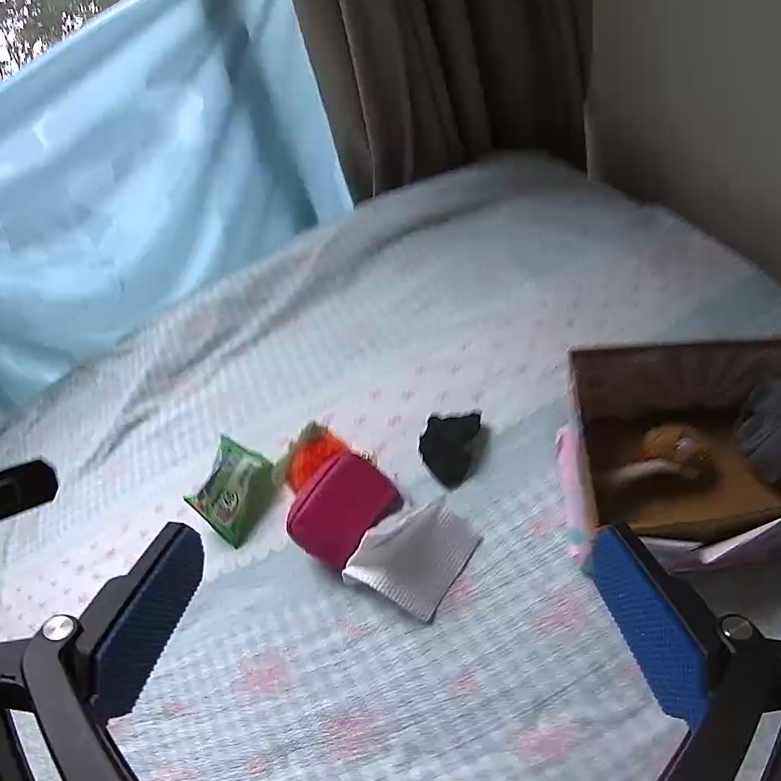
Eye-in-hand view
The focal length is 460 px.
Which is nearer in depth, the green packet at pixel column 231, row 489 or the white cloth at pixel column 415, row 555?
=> The white cloth.
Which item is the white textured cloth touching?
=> The white textured cloth is touching the pink pouch.
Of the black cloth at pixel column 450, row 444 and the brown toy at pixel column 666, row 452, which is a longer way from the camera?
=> The black cloth.
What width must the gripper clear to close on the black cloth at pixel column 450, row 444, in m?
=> About 0.06 m.
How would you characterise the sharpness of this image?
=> The image is somewhat soft and lacks fine detail.
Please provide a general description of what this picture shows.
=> The picture shows a gripper above a patterned fabric surface holding several small items, including a green packet, a pink pouch and a white cloth, with an open box to the right and curtains behind.
